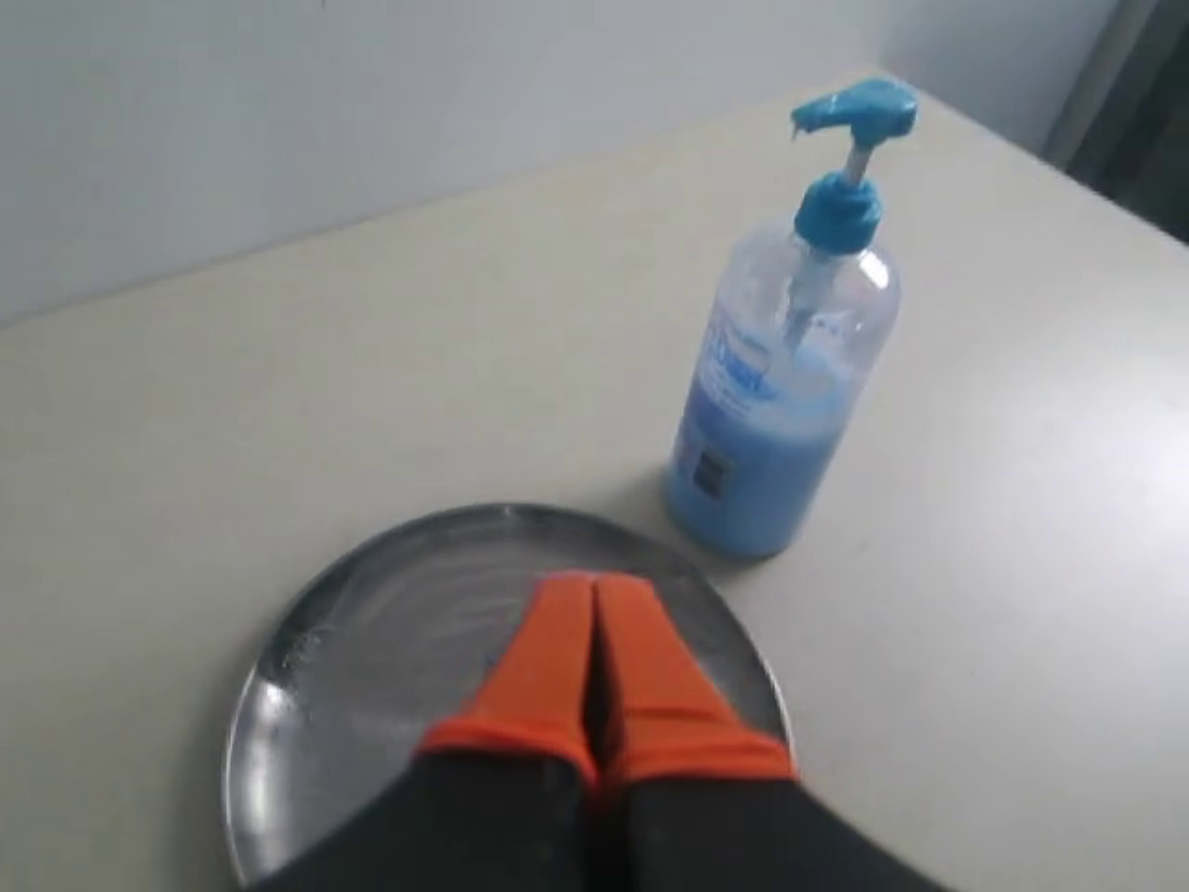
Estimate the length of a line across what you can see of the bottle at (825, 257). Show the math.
Actual span: about 26.4 cm
Endpoints: (703, 543), (899, 85)
Apparent span = sqrt((899 - 703)^2 + (543 - 85)^2) = 498 px
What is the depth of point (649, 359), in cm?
63.6
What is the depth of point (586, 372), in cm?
62.0
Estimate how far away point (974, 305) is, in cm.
72.2
